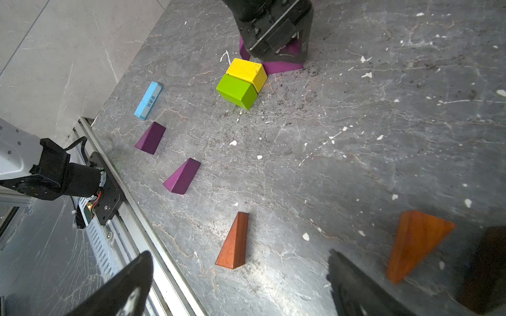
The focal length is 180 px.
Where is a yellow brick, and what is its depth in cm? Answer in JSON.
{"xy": [247, 72], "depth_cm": 27.4}
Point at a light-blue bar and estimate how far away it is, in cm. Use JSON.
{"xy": [149, 100], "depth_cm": 40.4}
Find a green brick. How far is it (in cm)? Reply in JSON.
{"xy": [236, 91], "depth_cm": 27.3}
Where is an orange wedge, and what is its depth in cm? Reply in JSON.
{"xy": [416, 243], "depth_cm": 14.2}
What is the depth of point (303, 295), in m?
0.19
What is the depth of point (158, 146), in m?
0.36
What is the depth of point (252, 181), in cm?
25.1
